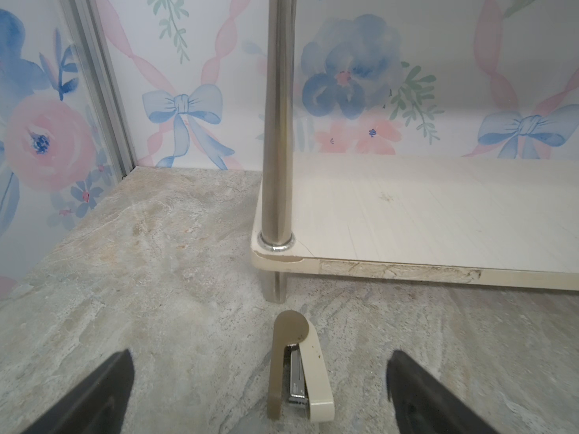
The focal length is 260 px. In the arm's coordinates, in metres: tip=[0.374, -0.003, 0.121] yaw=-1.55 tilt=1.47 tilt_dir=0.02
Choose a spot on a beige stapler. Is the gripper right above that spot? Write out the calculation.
Beige stapler: at (299, 375)
Where the gripper would land: below the picture
Offset right in the picture ≈ 0.027 m
Offset up in the picture ≈ 0.042 m
Picture right, in the arm's axes = (cos(yaw), sin(yaw)) = (cos(-1.55), sin(-1.55)) = (0.021, -1.000)
Picture up, in the arm's axes = (-sin(yaw), cos(yaw)) = (1.000, 0.021)
Move = offset right · picture right + offset up · picture up = 0.027 · (0.021, -1.000) + 0.042 · (1.000, 0.021) = (0.043, -0.026) m
New position = tip + move = (0.374, -0.003) + (0.043, -0.026) = (0.417, -0.029) m
Distance to move = √(0.043² + (-0.026)²) = 0.050 m
Lined up (within 0.02 m)? 0.050 ≥ 0.02, so no
